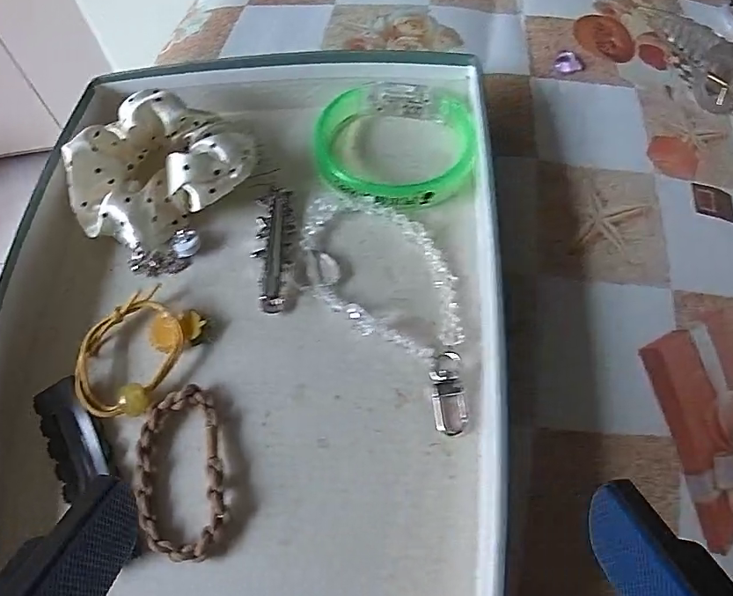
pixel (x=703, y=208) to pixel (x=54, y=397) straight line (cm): 31
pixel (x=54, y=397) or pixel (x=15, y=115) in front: pixel (x=54, y=397)
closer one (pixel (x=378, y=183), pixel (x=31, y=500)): pixel (x=31, y=500)
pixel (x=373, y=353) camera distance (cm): 21
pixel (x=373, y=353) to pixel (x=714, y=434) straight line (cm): 15
